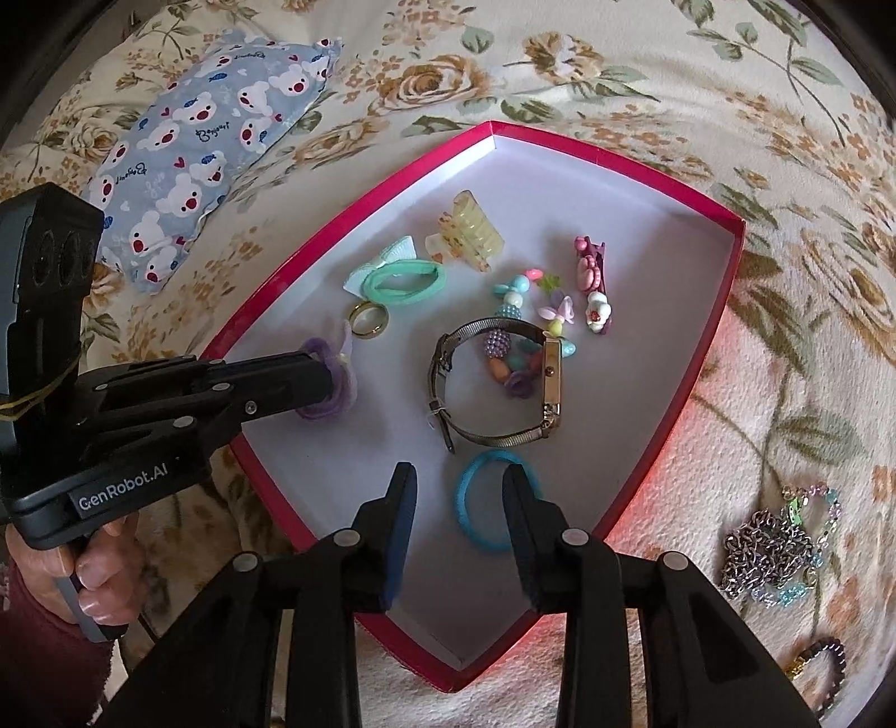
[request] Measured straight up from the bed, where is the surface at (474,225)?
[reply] 0.03 meters
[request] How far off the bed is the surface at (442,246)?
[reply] 0.02 meters
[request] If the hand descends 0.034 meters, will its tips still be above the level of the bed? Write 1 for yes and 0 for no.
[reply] 0
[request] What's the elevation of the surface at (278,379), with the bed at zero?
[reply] 0.06 meters
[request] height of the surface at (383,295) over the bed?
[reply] 0.02 meters
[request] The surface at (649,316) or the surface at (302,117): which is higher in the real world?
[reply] the surface at (302,117)
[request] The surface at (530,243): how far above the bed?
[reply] 0.00 meters
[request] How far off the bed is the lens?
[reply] 0.15 meters
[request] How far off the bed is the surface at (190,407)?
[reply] 0.09 meters
